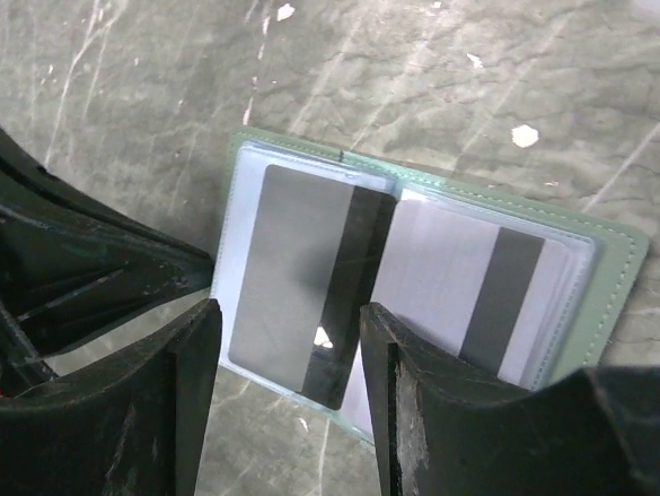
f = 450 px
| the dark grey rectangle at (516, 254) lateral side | right |
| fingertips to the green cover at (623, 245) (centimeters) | 10 |
